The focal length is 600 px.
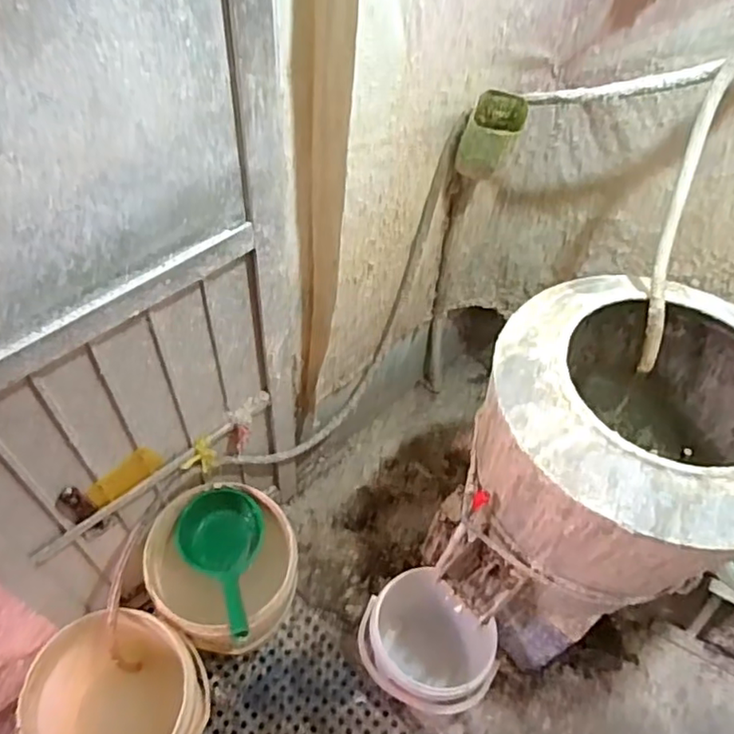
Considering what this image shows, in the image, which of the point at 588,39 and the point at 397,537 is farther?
the point at 397,537

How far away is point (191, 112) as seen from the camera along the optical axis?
2.378 ft

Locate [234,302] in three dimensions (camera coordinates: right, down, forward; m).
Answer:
(-0.232, -0.107, 1.018)

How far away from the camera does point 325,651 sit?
1.47 metres

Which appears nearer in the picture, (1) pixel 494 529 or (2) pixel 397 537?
(1) pixel 494 529

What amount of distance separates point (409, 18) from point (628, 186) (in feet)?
2.20

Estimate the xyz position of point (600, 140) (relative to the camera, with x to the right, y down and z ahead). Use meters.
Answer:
(0.479, -0.472, 1.363)

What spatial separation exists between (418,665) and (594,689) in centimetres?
43.6

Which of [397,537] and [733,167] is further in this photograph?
[397,537]

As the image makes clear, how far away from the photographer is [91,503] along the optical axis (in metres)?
1.06

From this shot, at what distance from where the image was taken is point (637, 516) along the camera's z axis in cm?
82.9

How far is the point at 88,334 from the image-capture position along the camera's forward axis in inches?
31.79

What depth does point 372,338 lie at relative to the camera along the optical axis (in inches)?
60.55

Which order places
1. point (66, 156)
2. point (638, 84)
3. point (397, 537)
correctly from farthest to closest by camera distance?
point (397, 537), point (638, 84), point (66, 156)

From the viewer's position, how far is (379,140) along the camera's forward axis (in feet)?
3.51

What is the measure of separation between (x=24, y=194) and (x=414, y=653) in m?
1.34

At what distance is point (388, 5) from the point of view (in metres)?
0.89

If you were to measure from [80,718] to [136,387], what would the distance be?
0.78 metres

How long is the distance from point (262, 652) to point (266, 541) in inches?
14.75

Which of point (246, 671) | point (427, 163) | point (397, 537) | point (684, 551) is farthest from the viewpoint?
point (397, 537)

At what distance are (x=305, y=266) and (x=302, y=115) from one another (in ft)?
0.96

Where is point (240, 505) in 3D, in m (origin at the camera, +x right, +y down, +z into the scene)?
(-0.297, 0.323, 1.352)

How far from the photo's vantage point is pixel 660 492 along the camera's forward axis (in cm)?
83.5
